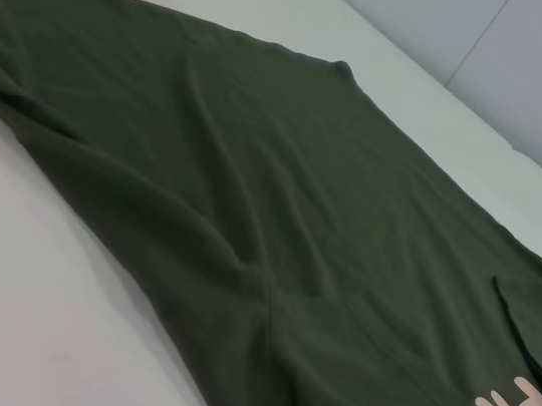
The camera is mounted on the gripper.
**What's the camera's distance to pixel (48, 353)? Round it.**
24 cm

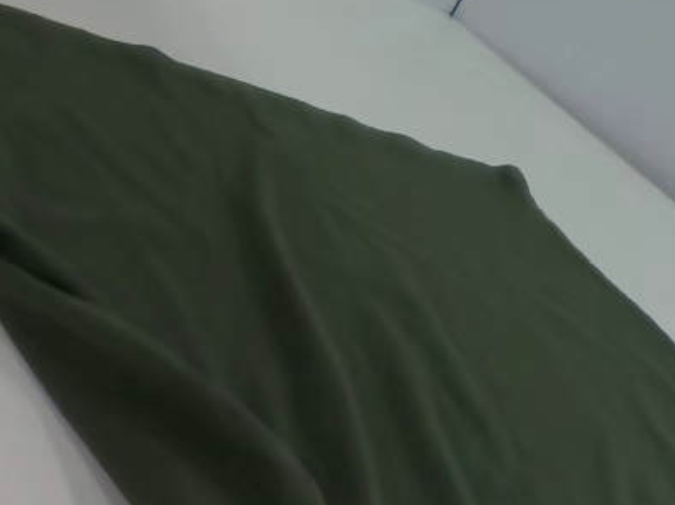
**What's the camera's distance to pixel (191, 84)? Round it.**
61 cm

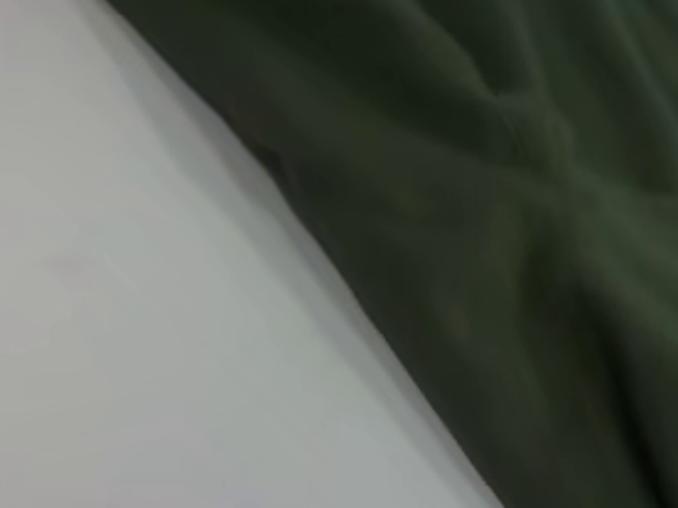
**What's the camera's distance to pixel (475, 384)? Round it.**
27 cm

